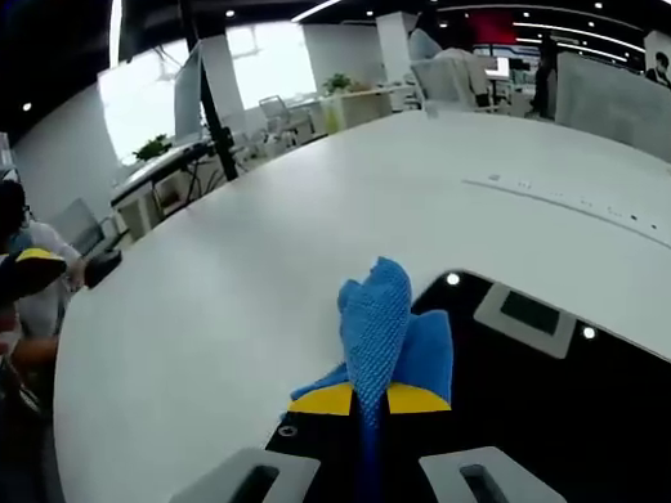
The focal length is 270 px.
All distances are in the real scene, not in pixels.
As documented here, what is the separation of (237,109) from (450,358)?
4.758 m

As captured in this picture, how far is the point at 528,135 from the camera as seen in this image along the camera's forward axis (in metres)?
0.460

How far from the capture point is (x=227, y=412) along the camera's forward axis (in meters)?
0.135

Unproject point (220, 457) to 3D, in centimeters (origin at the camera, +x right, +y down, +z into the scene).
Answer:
(-6.7, 11.4, 11.0)

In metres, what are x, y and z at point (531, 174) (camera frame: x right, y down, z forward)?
(0.270, -0.112, 0.297)

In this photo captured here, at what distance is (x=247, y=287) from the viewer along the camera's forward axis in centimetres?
23.1

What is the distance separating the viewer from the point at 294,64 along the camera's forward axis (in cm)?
411.0

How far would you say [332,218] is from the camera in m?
0.297

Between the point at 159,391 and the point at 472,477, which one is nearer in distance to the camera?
the point at 472,477

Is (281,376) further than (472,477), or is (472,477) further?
(281,376)

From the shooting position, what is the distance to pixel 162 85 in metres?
2.843

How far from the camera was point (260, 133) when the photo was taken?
417.4cm

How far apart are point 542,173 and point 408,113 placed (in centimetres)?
66.5

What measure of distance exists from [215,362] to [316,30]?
19.323 ft

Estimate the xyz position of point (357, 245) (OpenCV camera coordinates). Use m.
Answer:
(0.020, -0.006, 0.245)

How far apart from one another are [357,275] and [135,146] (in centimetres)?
423.7

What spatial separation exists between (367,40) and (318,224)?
6436 mm

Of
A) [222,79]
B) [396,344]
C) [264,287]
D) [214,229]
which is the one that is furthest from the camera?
[222,79]

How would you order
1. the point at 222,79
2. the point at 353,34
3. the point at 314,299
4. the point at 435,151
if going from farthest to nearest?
the point at 353,34 > the point at 222,79 > the point at 435,151 > the point at 314,299

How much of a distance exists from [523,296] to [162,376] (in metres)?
0.268

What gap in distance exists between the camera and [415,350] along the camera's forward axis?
0.113 meters

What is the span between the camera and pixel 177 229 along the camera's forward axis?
41.0 centimetres

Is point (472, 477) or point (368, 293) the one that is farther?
point (368, 293)
